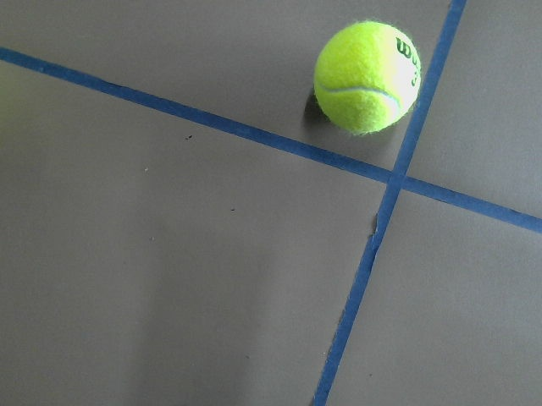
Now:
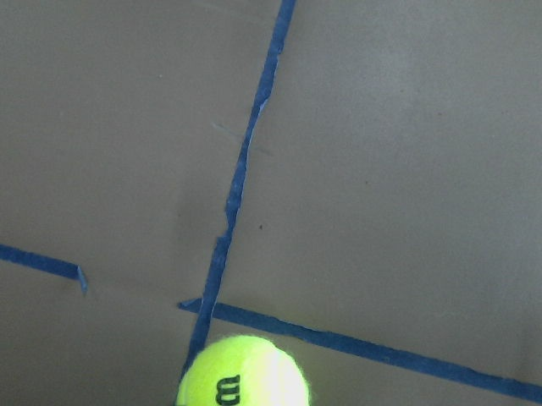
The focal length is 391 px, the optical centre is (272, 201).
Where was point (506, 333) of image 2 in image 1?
[133, 57]
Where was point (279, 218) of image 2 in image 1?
out of view
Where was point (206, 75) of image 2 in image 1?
out of view
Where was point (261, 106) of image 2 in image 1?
out of view
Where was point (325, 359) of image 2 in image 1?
[1, 70]
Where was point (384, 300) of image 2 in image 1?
[48, 28]
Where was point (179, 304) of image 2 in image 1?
out of view
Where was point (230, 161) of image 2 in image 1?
out of view
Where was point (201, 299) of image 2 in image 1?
out of view
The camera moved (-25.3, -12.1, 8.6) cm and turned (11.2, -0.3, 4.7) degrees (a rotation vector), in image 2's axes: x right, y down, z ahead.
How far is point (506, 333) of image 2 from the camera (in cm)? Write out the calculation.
In image 1: (133, 57)
Lens distortion: small
With the camera's turn undone = (133, 57) rotated by (-11.2, 0.3, -4.7) degrees = (134, 150)
Parallax in x = 134 − 506 = -372 px
Pixels from centre = 134 − 272 = -138 px
Depth = (focal length × move right − pixels from centre × move ahead) / parallax = (391 × (-25.3) − (-138) × 8.6) / (-372) = (-9892.3 − (-1186.8)) / (-372) = -8705.5 / (-372) = 23.4 cm
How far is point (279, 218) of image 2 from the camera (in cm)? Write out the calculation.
In image 1: out of view, so can't triangulate
Estimated depth ≈ 25.7 cm
